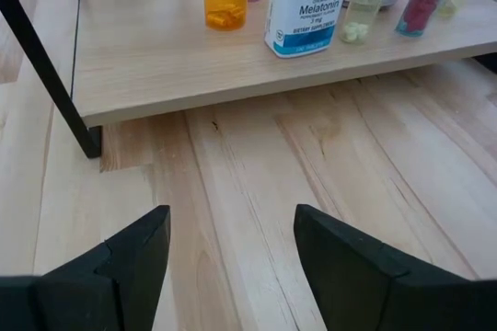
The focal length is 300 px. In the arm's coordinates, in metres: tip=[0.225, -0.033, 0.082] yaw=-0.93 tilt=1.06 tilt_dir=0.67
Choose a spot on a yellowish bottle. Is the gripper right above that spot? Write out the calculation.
Yellowish bottle: pixel (219, 17)
Where the gripper would land: (236, 297)
Gap right in the image ≈ -0.004 m
Gap up in the image ≈ 0.222 m
Image right, in the arm's axes = (cos(yaw), sin(yaw)) = (cos(-0.93), sin(-0.93)) = (0.598, -0.802)
Image up, in the arm's axes = (-sin(yaw), cos(yaw)) = (0.802, 0.598)
Move = gap right · image right + gap up · image up = -0.004 · (0.598, -0.802) + 0.222 · (0.802, 0.598) = (0.176, 0.136) m
Target = tip + move = (0.225, -0.033) + (0.176, 0.136) = (0.401, 0.103) m
Length of the move = √(0.176² + 0.136²) = 0.222 m
Lined up (within 0.02 m)? 0.222 ≥ 0.02, so no
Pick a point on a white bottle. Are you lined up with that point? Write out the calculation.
White bottle: pixel (301, 19)
Where the gripper would land: (236, 297)
Gap right in the image ≈ 0.055 m
Gap up in the image ≈ 0.165 m
Image right, in the arm's axes = (cos(yaw), sin(yaw)) = (cos(-0.93), sin(-0.93)) = (0.598, -0.802)
Image up, in the arm's axes = (-sin(yaw), cos(yaw)) = (0.802, 0.598)
Move = gap right · image right + gap up · image up = 0.055 · (0.598, -0.802) + 0.165 · (0.802, 0.598) = (0.165, 0.055) m
Target = tip + move = (0.225, -0.033) + (0.165, 0.055) = (0.390, 0.022) m
Length of the move = √(0.165² + 0.055²) = 0.174 m
Lined up (within 0.02 m)? 0.174 ≥ 0.02, so no
